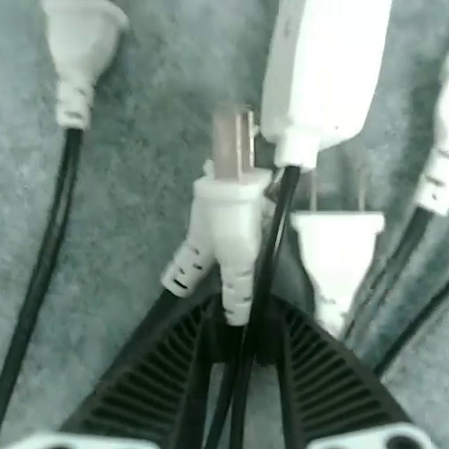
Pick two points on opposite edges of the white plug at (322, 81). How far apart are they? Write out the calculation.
Physical span ≈ 2.8 cm
Edges: (266, 71), (374, 90)
Span in pixels = √((374 - 266)² + (90 - 71)²) = 110 px
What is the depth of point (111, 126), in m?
0.138
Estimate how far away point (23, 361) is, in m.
0.140
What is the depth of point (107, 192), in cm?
13.7
